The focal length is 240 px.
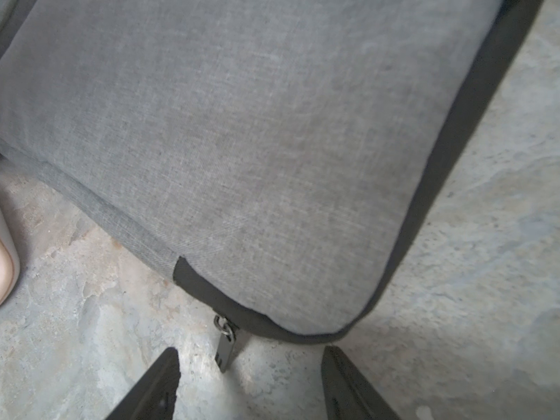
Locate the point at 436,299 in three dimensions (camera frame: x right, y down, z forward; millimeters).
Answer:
(60, 33, 98)

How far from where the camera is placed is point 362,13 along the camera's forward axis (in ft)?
0.31

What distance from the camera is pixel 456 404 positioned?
0.09 metres

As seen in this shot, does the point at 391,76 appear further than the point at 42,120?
No

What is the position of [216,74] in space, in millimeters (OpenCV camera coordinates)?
(-29, -57, 104)

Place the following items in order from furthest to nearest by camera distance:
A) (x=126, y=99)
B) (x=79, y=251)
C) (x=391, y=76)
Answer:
(x=79, y=251), (x=126, y=99), (x=391, y=76)

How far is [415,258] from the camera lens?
10.2 cm

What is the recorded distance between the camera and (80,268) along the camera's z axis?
14.1 cm

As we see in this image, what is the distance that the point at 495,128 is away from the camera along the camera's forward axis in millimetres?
107

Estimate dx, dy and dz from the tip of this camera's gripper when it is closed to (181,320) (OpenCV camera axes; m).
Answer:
(-0.042, 0.001, 0.024)

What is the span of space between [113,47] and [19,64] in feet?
0.32

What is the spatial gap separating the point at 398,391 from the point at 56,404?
0.19m

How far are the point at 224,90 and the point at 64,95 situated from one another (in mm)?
112

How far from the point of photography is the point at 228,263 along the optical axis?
0.303 ft

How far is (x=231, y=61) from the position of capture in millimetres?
103

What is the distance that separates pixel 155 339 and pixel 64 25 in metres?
0.20

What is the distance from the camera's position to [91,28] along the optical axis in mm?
135

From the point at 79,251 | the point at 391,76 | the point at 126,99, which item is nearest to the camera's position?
the point at 391,76

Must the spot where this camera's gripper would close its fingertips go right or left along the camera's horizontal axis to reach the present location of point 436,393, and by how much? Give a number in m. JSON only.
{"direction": "right", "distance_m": 0.067}

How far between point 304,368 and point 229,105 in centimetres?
11.0

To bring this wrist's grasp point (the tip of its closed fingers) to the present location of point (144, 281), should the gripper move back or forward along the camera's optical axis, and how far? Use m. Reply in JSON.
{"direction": "forward", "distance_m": 0.035}

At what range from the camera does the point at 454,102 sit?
0.296 ft

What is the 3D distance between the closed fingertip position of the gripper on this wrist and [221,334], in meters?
0.03

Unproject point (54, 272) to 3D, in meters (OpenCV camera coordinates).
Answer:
(-0.157, 0.040, 0.146)

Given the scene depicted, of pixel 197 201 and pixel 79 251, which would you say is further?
pixel 79 251

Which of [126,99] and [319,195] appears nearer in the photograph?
[319,195]

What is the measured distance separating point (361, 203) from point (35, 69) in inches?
8.70
